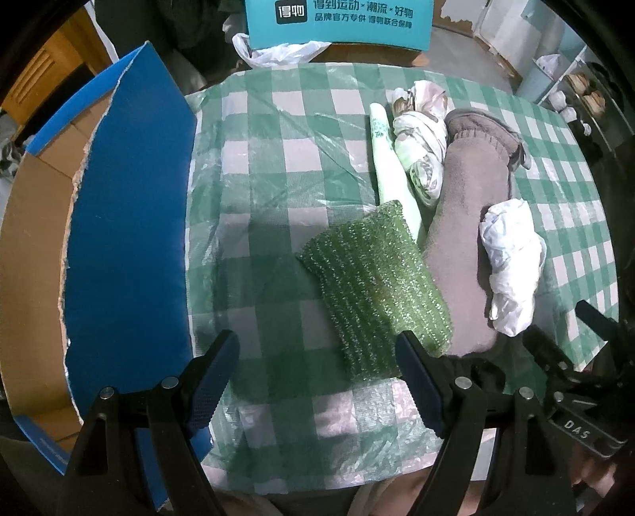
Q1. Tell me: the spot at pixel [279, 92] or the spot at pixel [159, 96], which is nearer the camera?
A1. The spot at pixel [159, 96].

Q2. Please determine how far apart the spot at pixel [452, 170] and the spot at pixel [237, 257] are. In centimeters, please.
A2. 17.2 cm.

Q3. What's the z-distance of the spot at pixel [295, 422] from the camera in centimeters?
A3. 14.9 cm.

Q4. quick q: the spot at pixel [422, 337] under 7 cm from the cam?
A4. No.

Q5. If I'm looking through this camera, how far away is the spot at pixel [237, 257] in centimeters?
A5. 16.6 cm.

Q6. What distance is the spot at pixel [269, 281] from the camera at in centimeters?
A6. 16.8 cm.

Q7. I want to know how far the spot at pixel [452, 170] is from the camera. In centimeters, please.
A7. 15.2 cm.

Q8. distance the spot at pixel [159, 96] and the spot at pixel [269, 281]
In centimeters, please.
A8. 17.0 cm.

